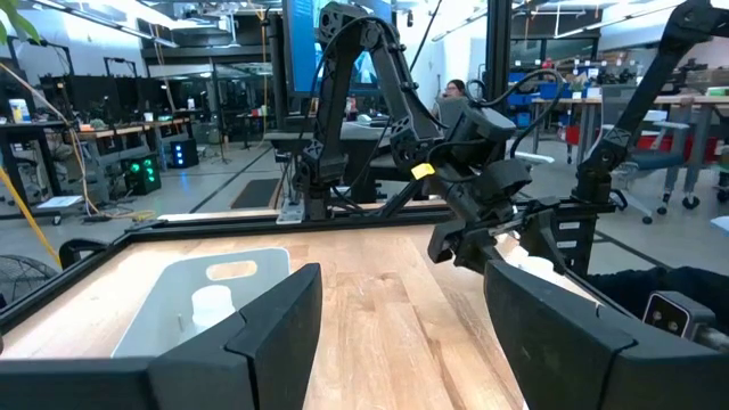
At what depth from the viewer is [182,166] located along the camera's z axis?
4773mm

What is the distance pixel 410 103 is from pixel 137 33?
5.18 meters

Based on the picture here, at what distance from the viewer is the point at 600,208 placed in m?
0.75

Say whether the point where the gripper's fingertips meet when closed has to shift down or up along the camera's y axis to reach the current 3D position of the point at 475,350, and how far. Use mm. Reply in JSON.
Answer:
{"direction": "down", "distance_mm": 126}

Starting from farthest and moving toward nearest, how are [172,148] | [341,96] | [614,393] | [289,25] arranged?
1. [172,148]
2. [289,25]
3. [341,96]
4. [614,393]

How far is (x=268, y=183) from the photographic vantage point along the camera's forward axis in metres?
3.81

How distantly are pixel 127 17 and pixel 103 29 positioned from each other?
0.30 meters

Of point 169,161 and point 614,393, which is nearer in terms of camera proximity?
point 614,393

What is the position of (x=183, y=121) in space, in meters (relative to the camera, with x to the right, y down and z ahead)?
(-2.318, -1.108, 4.629)

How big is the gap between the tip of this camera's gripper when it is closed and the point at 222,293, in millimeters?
303

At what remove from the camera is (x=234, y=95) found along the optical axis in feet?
15.62

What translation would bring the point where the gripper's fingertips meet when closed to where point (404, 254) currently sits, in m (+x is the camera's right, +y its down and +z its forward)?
(0.051, 0.056, 0.498)

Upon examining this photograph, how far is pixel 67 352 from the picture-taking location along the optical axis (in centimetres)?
39.2

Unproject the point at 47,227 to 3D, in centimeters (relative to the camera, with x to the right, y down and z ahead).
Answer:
(-281.3, 15.9, 320.2)

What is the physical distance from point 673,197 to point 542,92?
1.56m

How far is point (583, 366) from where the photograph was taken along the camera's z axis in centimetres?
6.5

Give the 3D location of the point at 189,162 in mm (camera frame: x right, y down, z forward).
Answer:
(-2320, -610, 4788)

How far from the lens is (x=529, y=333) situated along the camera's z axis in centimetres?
8.2

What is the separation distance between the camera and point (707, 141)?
2.94 m

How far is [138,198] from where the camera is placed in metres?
3.73

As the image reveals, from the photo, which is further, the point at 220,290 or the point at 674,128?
the point at 674,128

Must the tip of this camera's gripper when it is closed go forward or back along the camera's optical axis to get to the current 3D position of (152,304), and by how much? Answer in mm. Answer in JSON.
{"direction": "forward", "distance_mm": 237}

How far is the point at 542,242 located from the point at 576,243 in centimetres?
39.5

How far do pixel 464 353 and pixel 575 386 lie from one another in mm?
333

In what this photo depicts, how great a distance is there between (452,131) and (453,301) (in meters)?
0.22

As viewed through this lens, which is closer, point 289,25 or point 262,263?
point 262,263

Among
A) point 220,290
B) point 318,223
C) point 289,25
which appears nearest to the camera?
point 220,290
